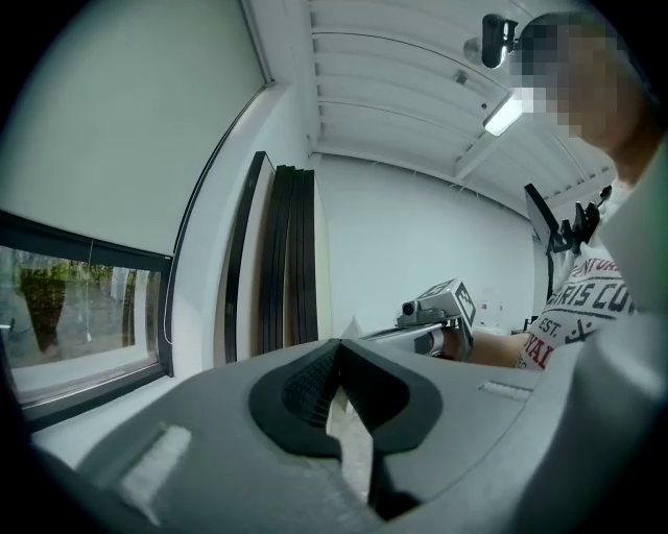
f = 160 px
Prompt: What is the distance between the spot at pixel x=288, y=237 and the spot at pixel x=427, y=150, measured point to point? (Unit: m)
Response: Around 1.99 metres

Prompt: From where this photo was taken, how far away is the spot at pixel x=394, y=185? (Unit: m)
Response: Around 1.77 metres

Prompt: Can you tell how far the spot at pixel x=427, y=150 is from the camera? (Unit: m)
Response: Around 1.51 metres

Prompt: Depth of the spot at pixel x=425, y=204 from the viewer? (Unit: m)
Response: Around 1.73 metres

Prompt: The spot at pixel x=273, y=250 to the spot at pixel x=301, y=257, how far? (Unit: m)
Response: Around 0.15 metres

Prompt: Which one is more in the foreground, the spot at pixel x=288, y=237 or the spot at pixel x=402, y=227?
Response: The spot at pixel x=288, y=237

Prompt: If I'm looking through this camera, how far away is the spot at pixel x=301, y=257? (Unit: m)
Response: Around 0.77 metres

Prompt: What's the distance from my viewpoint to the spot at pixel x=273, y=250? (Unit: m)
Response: Around 0.77 metres

